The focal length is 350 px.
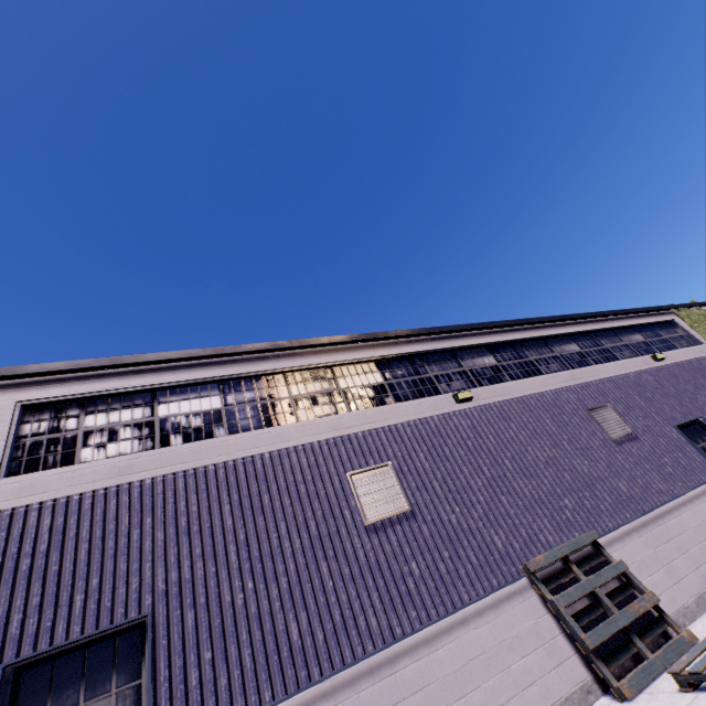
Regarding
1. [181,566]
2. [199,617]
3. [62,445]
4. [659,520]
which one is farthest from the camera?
[659,520]

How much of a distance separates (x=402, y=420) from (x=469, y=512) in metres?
2.28

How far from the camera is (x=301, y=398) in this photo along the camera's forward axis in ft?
26.3

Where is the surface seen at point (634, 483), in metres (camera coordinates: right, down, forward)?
(6.82, 3.16, 8.54)

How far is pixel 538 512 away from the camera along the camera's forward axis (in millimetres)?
7387

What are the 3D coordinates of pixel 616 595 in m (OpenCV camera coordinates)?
(4.72, 4.34, 6.33)

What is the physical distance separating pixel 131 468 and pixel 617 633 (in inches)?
350

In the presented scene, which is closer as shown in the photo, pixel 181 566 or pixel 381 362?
pixel 181 566

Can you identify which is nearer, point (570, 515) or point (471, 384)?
point (570, 515)

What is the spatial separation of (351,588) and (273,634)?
1.30m

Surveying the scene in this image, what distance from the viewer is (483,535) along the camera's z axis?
22.2 ft

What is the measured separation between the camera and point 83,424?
6492 mm

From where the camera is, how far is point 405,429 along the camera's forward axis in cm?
798

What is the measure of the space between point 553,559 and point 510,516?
0.96 metres

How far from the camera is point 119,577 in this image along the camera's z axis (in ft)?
16.6

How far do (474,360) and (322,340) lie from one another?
4.63 m

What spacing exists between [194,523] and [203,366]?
3.30 m

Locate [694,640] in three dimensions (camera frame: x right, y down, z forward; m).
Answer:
(5.53, 4.66, 5.72)

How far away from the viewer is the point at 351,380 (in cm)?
877

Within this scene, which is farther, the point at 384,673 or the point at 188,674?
the point at 384,673

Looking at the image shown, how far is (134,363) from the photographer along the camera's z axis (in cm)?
734

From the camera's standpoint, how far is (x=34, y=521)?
17.2 feet

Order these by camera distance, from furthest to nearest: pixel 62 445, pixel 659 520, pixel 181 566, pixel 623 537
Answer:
pixel 659 520, pixel 623 537, pixel 62 445, pixel 181 566
